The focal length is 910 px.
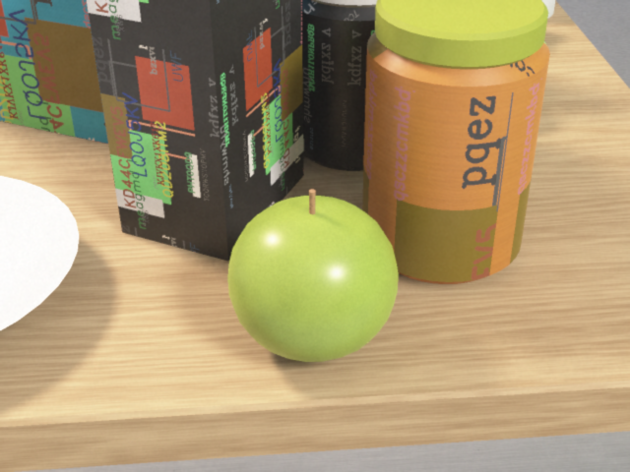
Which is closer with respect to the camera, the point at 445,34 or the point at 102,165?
the point at 445,34

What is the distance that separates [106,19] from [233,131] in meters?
0.073

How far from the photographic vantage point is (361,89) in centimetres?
47.5

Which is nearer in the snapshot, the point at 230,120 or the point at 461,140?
the point at 461,140

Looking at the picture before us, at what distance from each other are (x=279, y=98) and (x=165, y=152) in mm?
67

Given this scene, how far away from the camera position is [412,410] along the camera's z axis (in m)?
0.369

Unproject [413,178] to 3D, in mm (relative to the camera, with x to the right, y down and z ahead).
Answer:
(42, -25, 391)

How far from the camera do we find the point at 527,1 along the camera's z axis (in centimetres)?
38.2

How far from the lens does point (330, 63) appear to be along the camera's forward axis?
469 millimetres

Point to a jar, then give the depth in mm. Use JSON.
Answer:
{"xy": [453, 131], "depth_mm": 372}

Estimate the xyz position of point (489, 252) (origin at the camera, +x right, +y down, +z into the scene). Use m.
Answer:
(0.079, 0.007, 0.412)

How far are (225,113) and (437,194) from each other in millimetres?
99

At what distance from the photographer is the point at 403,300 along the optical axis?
0.415 metres

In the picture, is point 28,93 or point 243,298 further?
point 28,93

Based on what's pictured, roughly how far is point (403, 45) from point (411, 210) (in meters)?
0.074

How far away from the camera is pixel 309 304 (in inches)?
13.48

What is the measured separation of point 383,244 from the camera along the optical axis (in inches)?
14.21

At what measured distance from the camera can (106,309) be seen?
41.1cm
